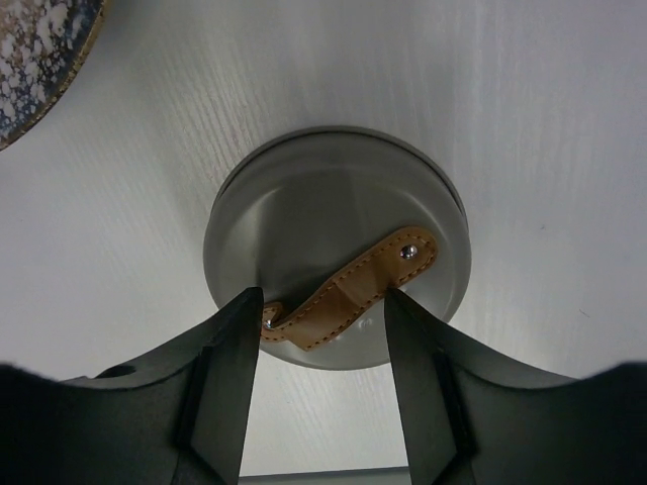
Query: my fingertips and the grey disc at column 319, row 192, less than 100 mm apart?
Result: Yep.
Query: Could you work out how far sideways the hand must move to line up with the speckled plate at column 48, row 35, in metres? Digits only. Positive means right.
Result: -0.083
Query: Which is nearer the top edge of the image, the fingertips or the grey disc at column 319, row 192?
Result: The grey disc at column 319, row 192.
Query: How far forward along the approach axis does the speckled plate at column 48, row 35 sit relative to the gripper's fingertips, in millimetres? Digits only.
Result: 44
